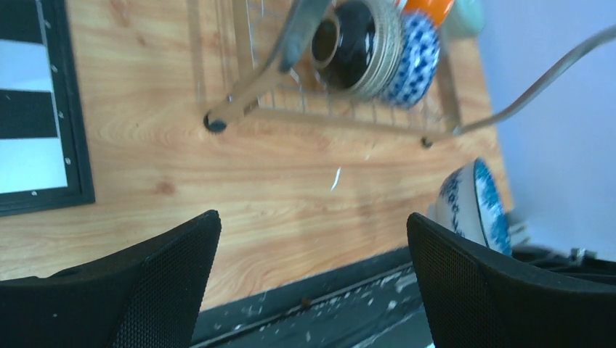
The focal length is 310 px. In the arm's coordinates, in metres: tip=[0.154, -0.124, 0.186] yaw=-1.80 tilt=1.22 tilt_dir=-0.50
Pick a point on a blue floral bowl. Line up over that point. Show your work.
Blue floral bowl: pixel (404, 90)
Going straight down, the gripper lands at: (196, 235)
Gap right in the image ≈ 0.185 m
Gap up in the image ≈ 0.171 m
Image right, in the arm's axes = (cos(yaw), sin(yaw)) = (cos(-1.80), sin(-1.80)) = (-0.227, -0.974)
Image up, in the arm's axes = (-sin(yaw), cos(yaw)) = (0.974, -0.227)
Move = gap right × image right + gap up × image up = 0.185 × (-0.227, -0.974) + 0.171 × (0.974, -0.227) = (0.125, -0.219) m
Goal = tip + move = (0.154, -0.124) + (0.125, -0.219) = (0.279, -0.343) m
Length of the move = √(0.125² + (-0.219)²) = 0.252 m
Lined up before the move (within 0.02 m)? 0.252 ≥ 0.02, so no
